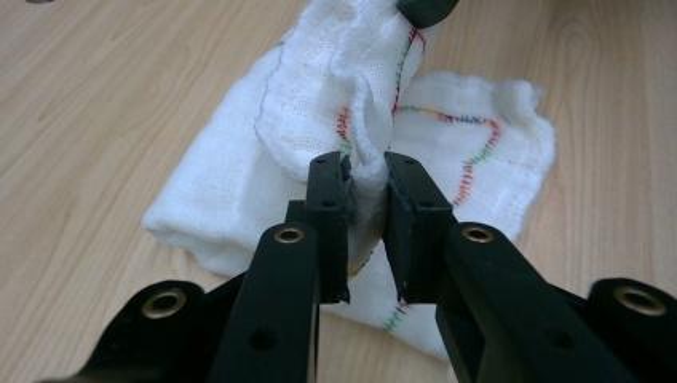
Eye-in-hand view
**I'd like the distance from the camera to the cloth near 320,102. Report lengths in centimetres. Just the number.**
10.8

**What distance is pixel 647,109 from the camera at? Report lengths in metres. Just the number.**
0.177

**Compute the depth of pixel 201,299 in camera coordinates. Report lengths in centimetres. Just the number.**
6.2

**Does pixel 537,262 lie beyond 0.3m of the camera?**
No

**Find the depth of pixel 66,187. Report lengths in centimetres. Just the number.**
19.0

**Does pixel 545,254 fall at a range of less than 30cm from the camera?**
Yes

